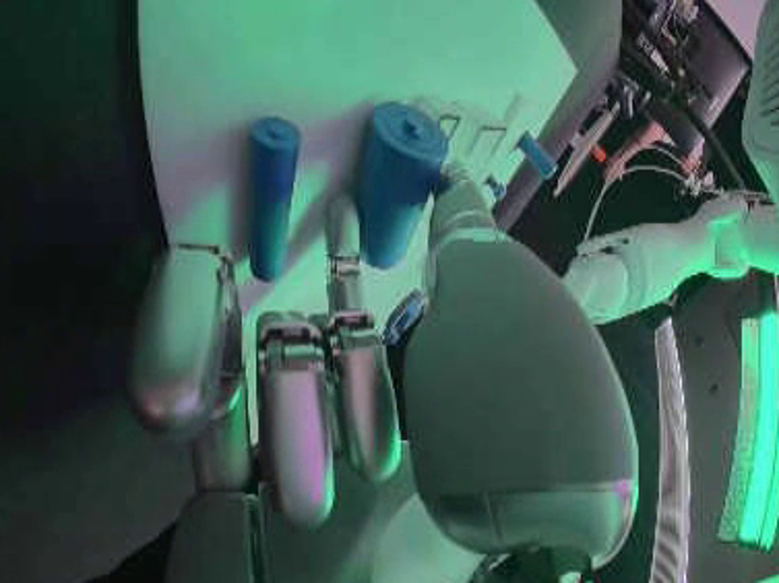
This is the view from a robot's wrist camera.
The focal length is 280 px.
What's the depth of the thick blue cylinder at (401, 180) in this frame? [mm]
112 mm.
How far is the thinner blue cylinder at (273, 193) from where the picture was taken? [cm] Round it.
8 cm.
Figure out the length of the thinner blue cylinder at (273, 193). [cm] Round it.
5 cm.
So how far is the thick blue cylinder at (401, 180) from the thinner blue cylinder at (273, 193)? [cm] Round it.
5 cm.
